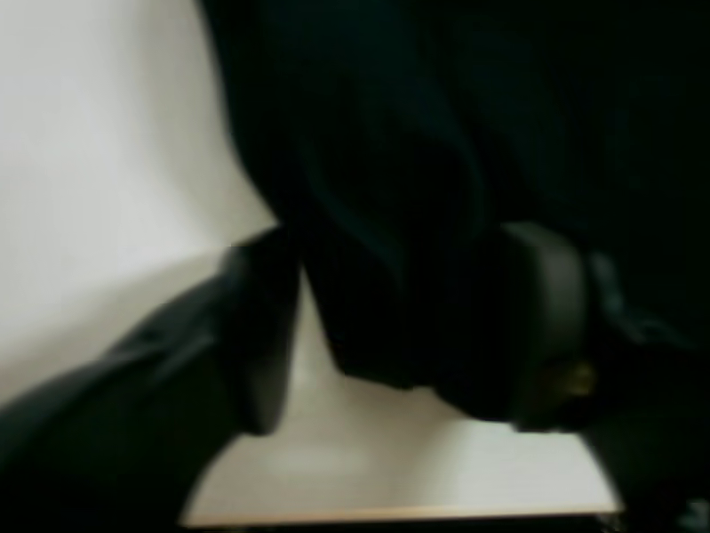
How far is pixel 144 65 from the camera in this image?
0.393 ft

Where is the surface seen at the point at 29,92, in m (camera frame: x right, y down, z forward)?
(-0.077, -0.042, 0.127)

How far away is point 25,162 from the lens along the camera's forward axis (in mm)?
129

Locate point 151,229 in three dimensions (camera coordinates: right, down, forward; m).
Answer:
(-0.048, -0.009, 0.123)

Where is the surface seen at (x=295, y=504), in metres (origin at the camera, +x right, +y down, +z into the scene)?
(-0.015, 0.062, 0.126)

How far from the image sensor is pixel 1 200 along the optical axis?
132mm

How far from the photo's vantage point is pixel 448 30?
0.101 m

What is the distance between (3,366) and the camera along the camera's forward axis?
0.136 meters

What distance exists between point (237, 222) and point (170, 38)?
4.4 centimetres

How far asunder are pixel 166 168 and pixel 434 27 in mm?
69

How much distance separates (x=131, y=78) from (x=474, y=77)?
0.079 metres

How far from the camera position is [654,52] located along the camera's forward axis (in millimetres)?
98

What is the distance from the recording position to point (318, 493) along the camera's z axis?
124mm

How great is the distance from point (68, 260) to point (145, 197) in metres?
0.026

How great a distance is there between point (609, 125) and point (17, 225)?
144 millimetres

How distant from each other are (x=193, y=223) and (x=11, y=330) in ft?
0.192

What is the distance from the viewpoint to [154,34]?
0.119 m

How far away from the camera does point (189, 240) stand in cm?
12.2
